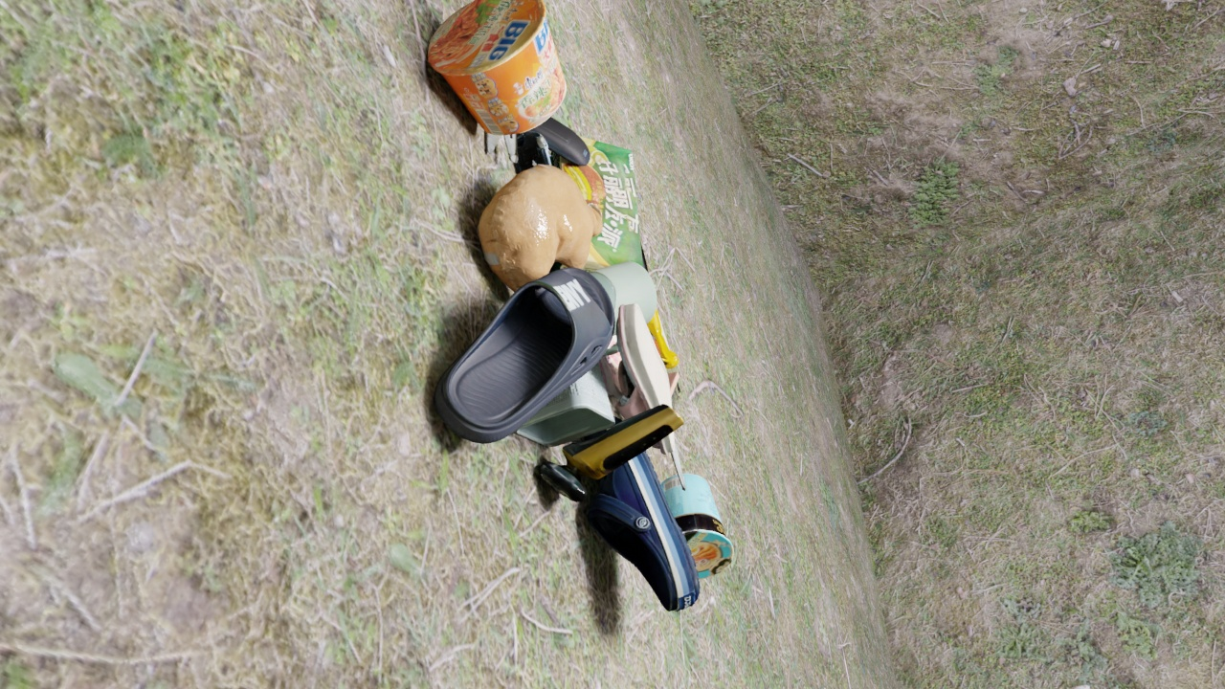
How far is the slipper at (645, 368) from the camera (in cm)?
106.9
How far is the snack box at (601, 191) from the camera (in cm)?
121.9
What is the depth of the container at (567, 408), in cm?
98.6
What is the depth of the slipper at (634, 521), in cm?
104.9
